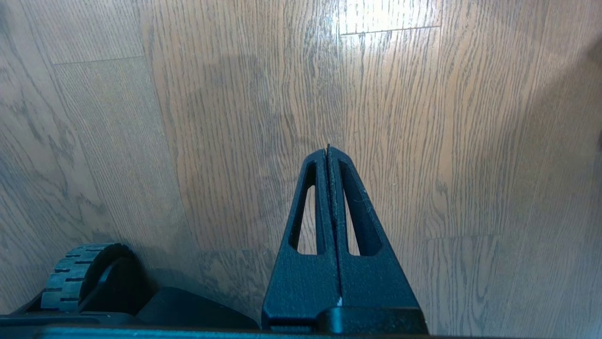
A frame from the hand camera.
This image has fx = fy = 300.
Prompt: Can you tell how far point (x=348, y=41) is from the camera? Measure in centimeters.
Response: 37.6 cm

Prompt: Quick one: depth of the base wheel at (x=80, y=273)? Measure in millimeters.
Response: 410 mm

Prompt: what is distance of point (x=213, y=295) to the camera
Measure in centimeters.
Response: 53.5 cm

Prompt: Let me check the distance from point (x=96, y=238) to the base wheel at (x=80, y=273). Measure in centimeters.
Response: 10.1 cm

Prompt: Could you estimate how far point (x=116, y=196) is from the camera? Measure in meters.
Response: 0.468 m

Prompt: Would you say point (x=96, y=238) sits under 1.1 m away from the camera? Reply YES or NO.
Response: YES

